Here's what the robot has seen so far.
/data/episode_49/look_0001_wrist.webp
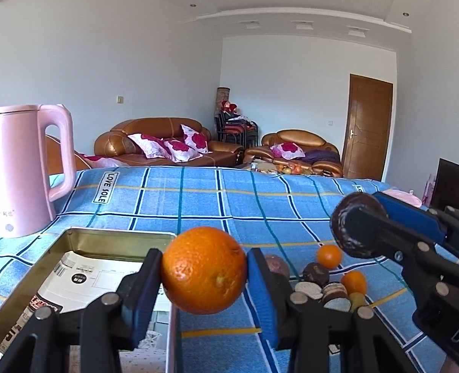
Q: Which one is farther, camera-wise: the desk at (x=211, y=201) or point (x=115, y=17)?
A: Point (x=115, y=17)
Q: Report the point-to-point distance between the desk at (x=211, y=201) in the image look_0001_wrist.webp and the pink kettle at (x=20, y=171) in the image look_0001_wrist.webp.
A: About 0.349 m
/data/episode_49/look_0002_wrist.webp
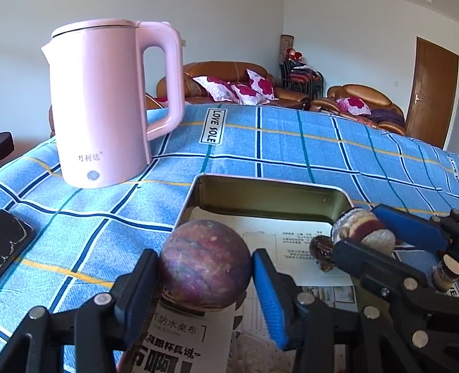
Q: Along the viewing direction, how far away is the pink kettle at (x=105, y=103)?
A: About 0.234 m
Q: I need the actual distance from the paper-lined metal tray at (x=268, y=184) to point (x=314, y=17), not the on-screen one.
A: About 4.679 m
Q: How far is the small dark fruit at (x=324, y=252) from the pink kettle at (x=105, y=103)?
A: About 0.276 m
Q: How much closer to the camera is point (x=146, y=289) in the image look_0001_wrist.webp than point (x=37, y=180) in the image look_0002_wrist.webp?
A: 0.164 m
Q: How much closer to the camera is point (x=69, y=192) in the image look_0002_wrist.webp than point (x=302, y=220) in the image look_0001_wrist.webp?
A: 0.195 m
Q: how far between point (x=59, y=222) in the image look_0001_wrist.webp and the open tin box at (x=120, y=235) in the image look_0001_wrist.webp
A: About 0.178 m
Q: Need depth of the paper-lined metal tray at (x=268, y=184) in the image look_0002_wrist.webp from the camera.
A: About 0.220 m
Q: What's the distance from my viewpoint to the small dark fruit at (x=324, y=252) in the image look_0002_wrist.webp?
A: About 0.172 m
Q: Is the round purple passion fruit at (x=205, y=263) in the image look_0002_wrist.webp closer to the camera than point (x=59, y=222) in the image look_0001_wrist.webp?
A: Yes
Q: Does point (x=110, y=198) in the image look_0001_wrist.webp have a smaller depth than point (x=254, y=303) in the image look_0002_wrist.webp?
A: No
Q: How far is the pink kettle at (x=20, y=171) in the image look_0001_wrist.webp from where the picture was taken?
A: About 0.252 m
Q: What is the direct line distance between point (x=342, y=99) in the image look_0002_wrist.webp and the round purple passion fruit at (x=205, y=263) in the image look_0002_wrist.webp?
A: About 3.668 m
